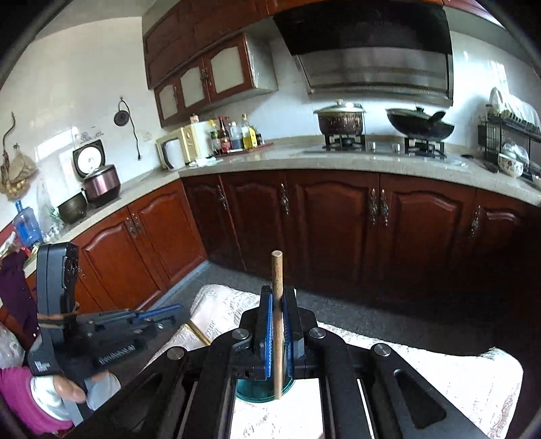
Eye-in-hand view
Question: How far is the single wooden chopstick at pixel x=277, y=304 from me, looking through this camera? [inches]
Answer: 4.4 in

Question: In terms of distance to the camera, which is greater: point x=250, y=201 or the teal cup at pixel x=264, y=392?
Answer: Point x=250, y=201

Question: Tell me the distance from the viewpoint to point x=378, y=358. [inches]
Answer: 2.4 in

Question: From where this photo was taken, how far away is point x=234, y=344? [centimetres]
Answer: 7.2 cm

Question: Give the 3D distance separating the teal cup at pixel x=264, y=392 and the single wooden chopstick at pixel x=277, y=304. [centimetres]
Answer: 23.8 cm

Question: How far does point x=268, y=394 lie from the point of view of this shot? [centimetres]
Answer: 24.4 cm

